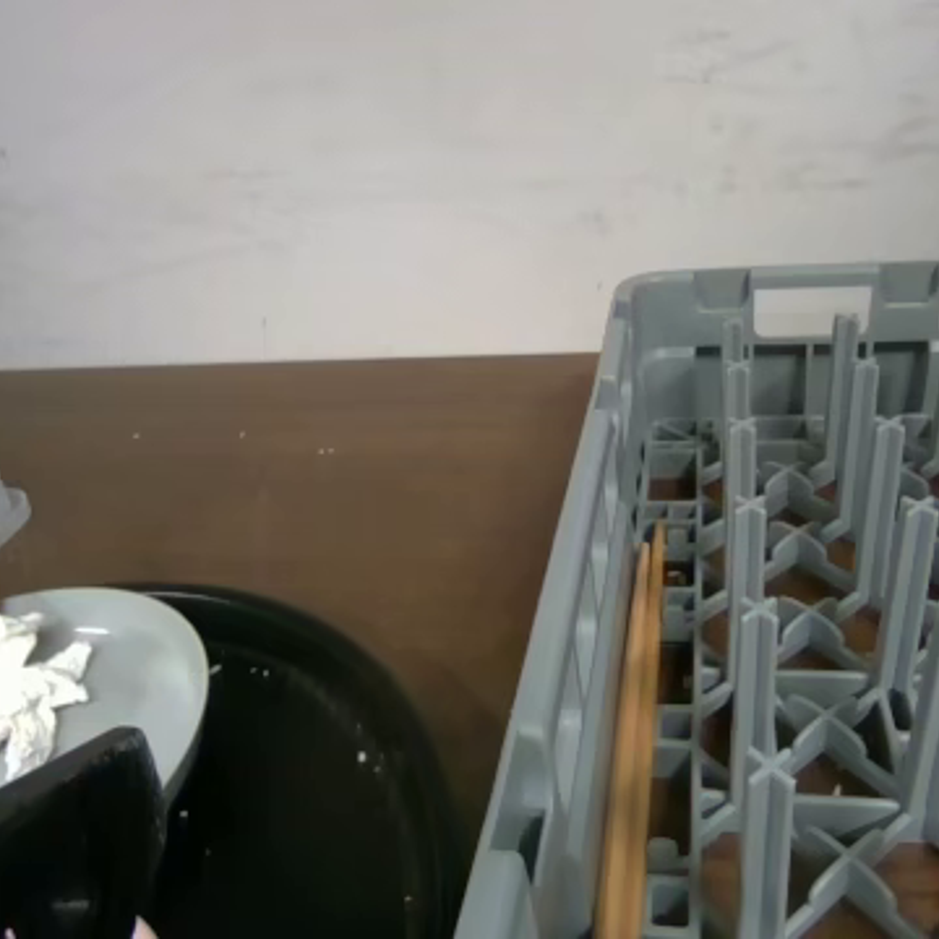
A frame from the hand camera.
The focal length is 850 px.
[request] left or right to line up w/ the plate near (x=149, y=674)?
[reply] left
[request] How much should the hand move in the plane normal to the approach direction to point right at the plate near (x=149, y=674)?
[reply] 16.9 cm left, then 15.1 cm down
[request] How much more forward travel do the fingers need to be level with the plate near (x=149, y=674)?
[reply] around 20.7 cm
